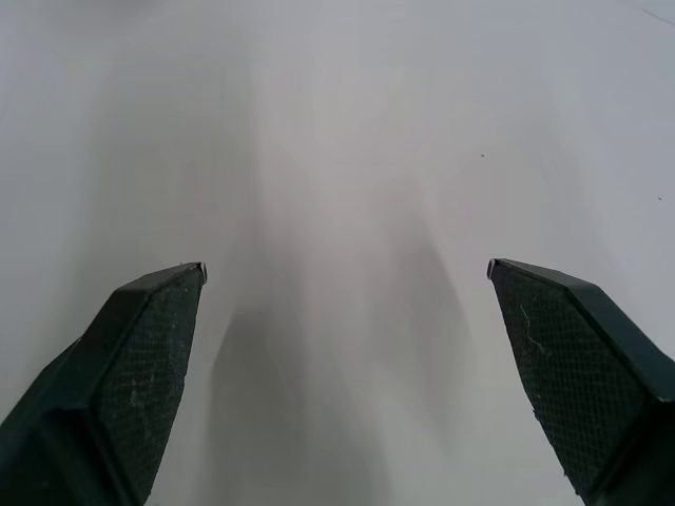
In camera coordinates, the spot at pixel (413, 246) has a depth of 14.0 cm.
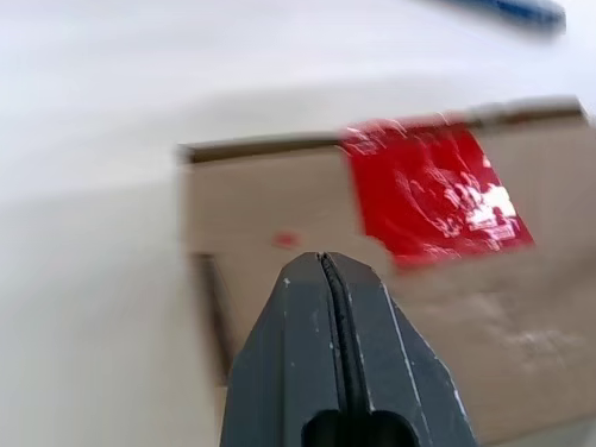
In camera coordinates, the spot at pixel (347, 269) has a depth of 8.0 cm.
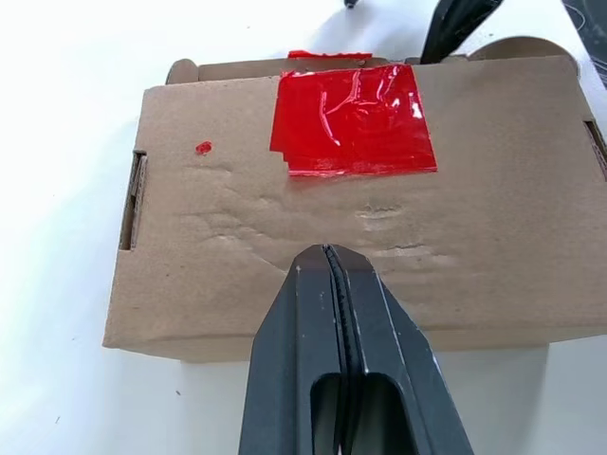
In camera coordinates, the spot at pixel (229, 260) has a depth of 11.0 cm.
